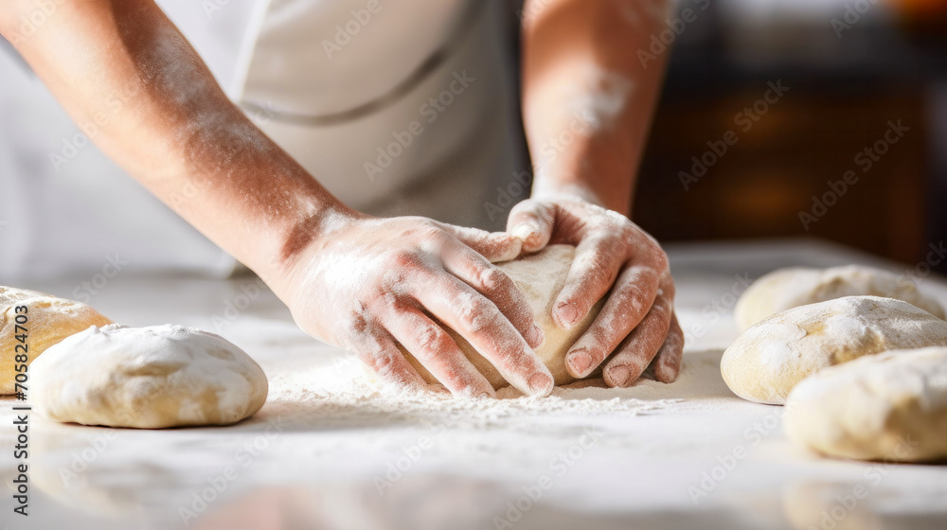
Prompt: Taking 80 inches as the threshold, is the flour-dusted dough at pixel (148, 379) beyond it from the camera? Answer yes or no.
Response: no

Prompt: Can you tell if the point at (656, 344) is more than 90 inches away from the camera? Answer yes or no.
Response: no

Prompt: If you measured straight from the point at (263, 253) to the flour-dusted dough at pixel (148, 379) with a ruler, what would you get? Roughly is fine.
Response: 7 inches

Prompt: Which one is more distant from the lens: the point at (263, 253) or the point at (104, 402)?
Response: the point at (263, 253)

